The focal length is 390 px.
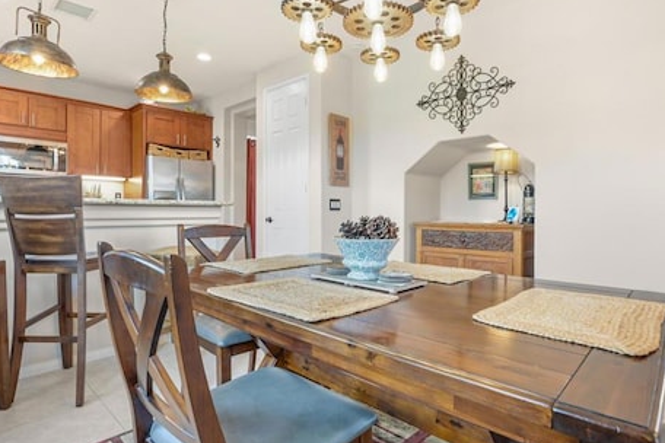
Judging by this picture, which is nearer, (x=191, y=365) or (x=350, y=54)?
(x=191, y=365)

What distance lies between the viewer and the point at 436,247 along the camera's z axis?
3.50m

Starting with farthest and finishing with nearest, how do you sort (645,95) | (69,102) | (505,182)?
(69,102)
(505,182)
(645,95)

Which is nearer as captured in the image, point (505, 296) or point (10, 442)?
point (505, 296)

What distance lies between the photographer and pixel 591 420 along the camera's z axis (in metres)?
0.50

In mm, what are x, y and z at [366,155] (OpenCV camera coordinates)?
(361, -690, 4045)

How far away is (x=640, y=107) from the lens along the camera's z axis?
7.92ft

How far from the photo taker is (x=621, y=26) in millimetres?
2468

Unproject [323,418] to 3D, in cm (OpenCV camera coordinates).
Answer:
(-2, 47, 95)

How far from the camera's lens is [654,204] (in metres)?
2.40

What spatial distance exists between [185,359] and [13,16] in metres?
4.12

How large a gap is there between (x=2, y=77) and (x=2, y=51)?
303 centimetres

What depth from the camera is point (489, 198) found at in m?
3.70

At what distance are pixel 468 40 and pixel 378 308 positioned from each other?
2.96m

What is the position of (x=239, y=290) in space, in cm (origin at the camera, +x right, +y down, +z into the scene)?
(-27, 21, 119)

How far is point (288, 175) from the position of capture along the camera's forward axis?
165 inches

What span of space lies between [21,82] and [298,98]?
3403 millimetres

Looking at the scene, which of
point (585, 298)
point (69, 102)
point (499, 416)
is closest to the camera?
point (499, 416)

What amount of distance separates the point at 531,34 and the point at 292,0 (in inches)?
85.1

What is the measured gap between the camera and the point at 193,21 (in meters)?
3.38

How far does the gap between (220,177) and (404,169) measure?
2902mm

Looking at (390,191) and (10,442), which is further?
(390,191)

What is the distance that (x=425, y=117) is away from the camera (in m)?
3.53
